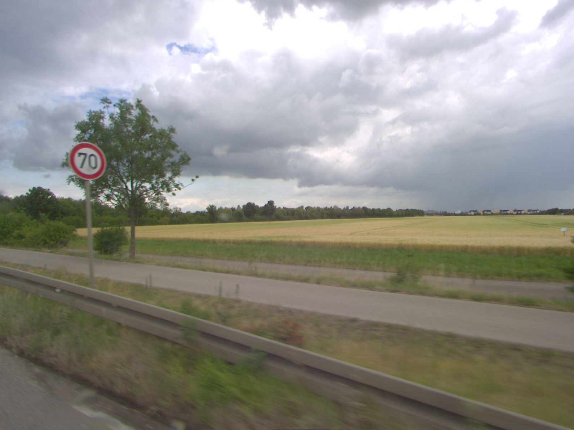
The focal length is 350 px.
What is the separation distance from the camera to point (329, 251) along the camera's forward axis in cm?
2118

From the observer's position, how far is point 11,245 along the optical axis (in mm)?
20919

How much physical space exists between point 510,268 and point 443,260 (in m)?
2.85

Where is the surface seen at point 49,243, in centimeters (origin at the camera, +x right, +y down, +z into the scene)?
(-1350, 157, 2088)

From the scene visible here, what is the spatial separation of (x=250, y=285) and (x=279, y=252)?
12.7m

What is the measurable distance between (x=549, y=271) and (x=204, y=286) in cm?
1283

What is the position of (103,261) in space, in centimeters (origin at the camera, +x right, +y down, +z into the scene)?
(-701, 173, 1391)

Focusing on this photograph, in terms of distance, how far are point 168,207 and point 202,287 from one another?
8.51 meters

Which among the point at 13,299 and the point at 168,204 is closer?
the point at 13,299

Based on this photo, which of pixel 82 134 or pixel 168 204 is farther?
pixel 168 204

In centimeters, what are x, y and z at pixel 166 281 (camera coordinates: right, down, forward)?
(-320, 170, 953)

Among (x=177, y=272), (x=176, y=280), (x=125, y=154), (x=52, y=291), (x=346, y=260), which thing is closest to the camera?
(x=52, y=291)

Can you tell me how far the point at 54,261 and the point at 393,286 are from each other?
41.4 ft

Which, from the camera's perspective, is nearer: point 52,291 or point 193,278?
point 52,291

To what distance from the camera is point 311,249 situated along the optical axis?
22277 mm

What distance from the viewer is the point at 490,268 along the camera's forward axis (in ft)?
44.5

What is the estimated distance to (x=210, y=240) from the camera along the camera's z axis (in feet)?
101

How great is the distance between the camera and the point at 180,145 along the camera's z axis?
15.8m

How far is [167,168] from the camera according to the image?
47.9 feet

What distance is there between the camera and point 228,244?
89.5ft

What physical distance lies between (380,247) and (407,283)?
13325 millimetres

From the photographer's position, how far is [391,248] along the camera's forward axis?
20.6 metres

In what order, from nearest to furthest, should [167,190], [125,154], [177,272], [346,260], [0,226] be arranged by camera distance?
[177,272], [125,154], [167,190], [346,260], [0,226]
